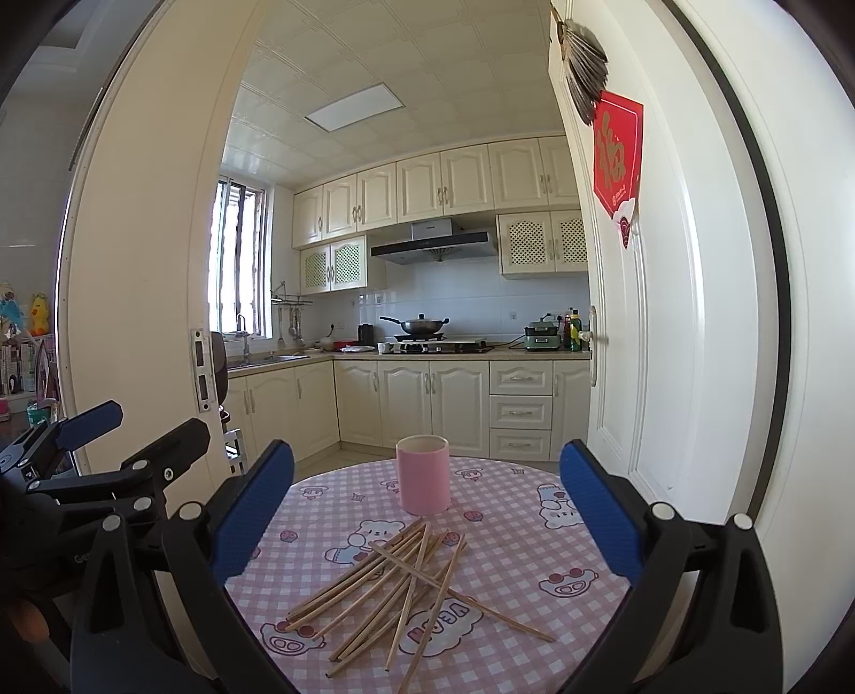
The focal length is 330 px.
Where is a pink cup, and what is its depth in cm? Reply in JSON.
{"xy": [422, 463], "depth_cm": 45.1}
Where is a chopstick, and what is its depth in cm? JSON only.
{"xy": [422, 577], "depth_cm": 29.7}
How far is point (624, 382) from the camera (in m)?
0.68
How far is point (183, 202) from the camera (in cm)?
39.9
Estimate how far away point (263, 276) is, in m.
2.54
